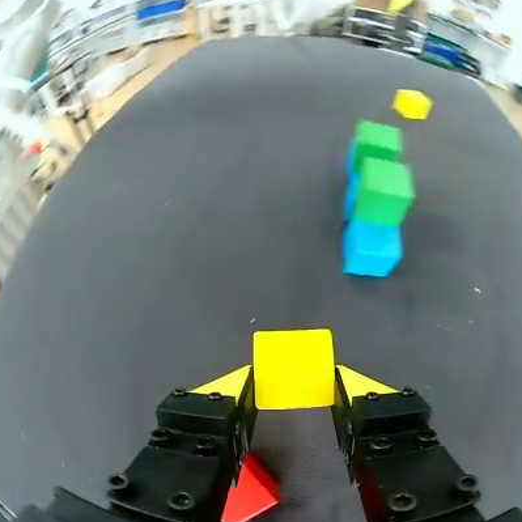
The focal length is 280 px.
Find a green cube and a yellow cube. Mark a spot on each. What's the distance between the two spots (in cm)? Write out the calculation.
Green cube: pixel (387, 187), depth ≈ 14.8 cm
Yellow cube: pixel (291, 360), depth ≈ 10.5 cm
Offset across the image ≈ 9.8 cm
Depth offset = 14.8 − 10.5 = 4.3 cm
Straight-line distance = √(offset across the image² + depth offset²) = √(9.8² + 4.3²) = 10.7 cm
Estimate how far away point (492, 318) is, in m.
0.18
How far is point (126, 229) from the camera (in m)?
0.19
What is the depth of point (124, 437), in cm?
12.1
